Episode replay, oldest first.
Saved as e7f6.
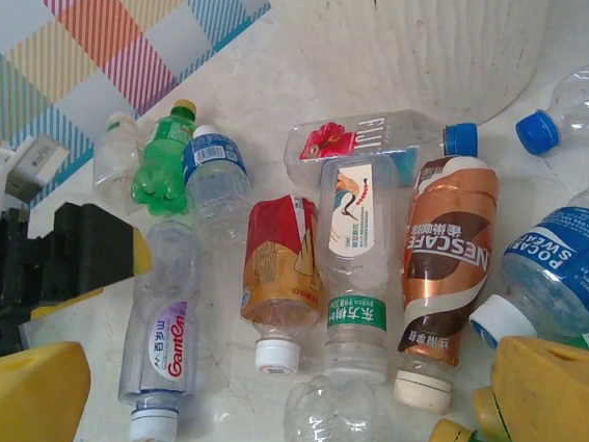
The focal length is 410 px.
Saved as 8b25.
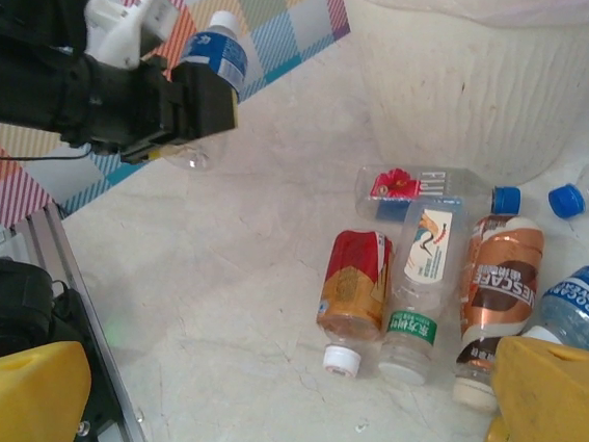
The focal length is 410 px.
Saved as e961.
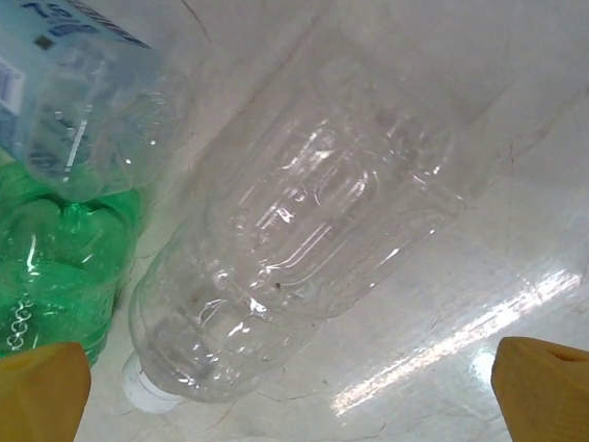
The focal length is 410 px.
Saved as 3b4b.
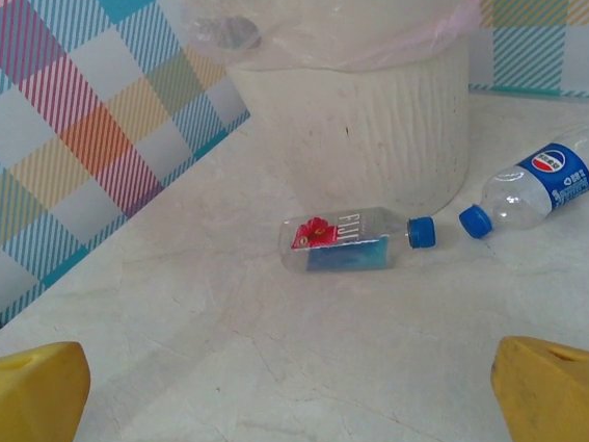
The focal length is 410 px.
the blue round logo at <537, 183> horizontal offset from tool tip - Right 9.2 inches.
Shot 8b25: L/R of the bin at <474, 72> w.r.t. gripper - Right.
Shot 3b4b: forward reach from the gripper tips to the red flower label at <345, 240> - 11.2 inches.
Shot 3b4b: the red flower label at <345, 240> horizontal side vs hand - Right.
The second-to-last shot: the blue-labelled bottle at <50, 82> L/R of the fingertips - Left.
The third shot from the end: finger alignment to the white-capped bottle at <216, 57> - Left 2.4 inches; up 1.3 inches.
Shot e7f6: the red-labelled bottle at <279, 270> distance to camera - 11.5 inches.
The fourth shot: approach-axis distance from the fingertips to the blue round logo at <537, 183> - 11.1 inches.
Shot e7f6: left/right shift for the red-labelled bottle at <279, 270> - Left 0.2 inches.
